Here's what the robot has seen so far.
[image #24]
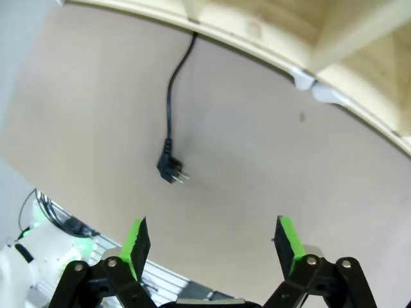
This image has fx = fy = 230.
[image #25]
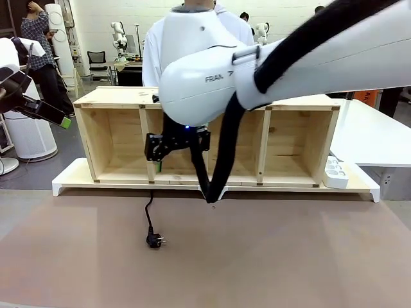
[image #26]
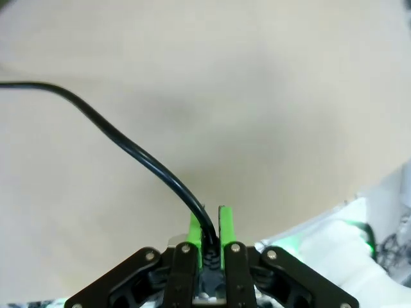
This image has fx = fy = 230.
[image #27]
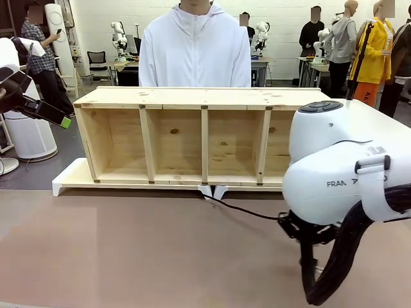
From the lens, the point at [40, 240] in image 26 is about 24.1cm away.
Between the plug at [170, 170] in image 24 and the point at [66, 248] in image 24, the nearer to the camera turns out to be the plug at [170, 170] in image 24.
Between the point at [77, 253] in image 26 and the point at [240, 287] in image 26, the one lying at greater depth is the point at [77, 253] in image 26.
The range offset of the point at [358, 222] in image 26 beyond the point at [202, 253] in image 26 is 30.9cm.
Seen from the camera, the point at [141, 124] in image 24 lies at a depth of 38.3cm.
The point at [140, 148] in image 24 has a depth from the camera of 38.7cm.
